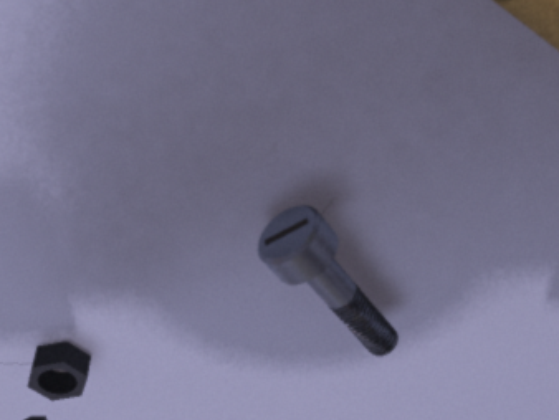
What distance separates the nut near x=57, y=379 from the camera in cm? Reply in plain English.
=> Somewhere near 15.0 cm.
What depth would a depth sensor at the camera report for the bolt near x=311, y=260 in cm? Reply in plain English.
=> Somewhere near 12.2 cm.
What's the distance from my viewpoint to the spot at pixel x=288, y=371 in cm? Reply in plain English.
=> 15.5 cm or so.
